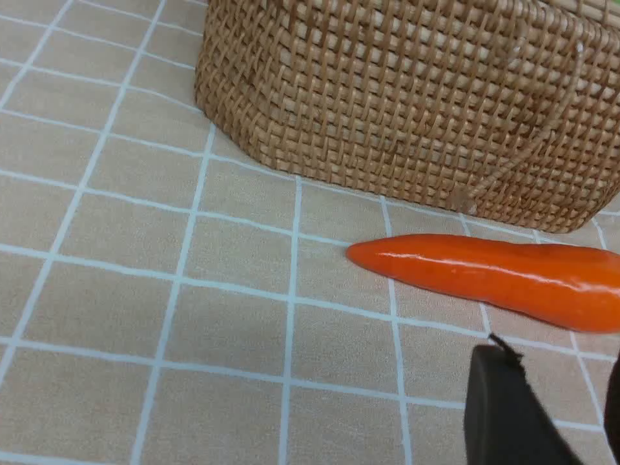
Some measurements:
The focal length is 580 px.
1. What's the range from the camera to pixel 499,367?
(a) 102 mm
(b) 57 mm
a
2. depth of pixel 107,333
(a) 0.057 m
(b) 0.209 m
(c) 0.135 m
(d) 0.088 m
b
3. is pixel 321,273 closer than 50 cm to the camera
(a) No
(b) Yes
b
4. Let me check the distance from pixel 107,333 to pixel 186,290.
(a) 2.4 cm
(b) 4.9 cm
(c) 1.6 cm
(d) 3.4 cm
d
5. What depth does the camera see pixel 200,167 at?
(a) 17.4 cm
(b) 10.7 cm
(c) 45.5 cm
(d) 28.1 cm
d
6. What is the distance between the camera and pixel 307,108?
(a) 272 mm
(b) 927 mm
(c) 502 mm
a
